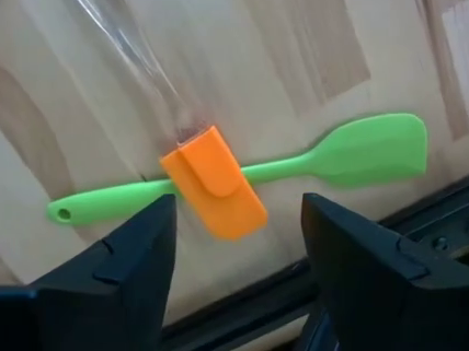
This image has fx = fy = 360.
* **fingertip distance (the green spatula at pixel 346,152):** 4.0 inches
